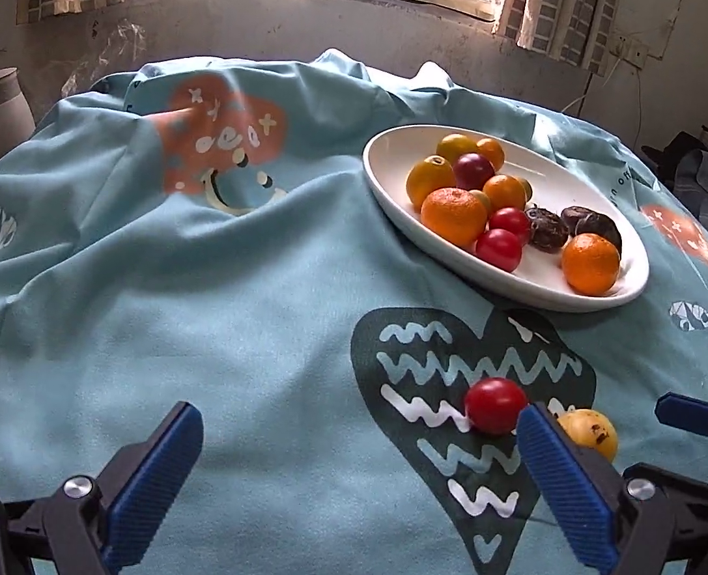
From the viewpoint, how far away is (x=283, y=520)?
13.5cm

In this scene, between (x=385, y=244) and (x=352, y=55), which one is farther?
(x=352, y=55)

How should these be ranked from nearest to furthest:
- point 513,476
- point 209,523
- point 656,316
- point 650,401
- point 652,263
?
point 209,523 < point 513,476 < point 650,401 < point 656,316 < point 652,263

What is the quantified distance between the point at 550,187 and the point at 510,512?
334 millimetres

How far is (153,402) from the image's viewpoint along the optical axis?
155mm

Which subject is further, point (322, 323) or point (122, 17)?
point (122, 17)

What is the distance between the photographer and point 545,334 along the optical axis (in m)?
0.227

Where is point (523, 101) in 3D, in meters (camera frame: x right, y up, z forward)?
(0.520, 0.573, 1.054)

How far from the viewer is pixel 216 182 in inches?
10.87

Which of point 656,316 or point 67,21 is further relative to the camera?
point 67,21

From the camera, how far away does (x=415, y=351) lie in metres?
0.201

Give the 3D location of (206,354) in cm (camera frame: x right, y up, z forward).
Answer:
(-7.0, -3.2, 17.9)

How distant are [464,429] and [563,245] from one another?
7.31 inches

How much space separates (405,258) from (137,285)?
6.16 inches

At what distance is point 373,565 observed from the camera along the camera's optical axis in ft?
0.417

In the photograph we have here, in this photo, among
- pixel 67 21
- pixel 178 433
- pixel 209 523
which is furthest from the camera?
pixel 67 21

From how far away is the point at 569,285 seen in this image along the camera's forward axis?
26.5 centimetres

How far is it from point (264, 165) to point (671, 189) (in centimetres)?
118.9

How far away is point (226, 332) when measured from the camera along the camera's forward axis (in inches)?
7.57

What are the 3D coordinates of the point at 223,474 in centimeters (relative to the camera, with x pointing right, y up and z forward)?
(-5.3, -7.5, 14.3)

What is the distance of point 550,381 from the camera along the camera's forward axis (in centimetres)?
19.7

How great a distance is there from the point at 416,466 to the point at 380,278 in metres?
0.117

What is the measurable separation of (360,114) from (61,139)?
0.920ft
